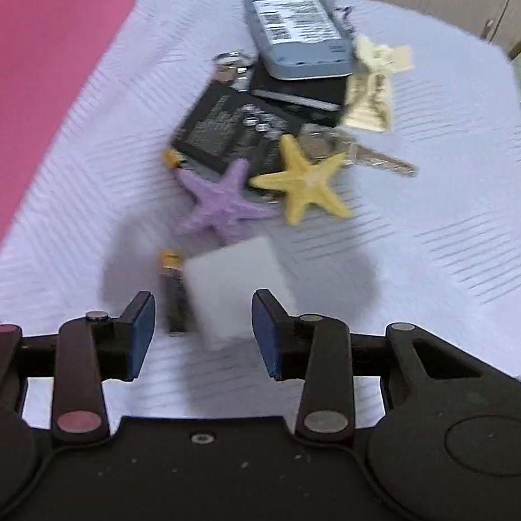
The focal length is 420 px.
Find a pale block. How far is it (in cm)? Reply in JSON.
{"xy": [238, 285], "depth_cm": 17.7}
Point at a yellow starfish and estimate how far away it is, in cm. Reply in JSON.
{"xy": [306, 181], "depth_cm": 21.0}
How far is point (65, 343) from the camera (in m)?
0.08
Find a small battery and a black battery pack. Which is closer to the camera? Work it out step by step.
Small battery: at (175, 293), depth ≈ 20.0 cm
Black battery pack: at (236, 128), depth ≈ 23.2 cm
Comparison: 20.0 < 23.2
Closer to the camera: small battery
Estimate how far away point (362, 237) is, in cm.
20.8
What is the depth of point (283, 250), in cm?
20.8
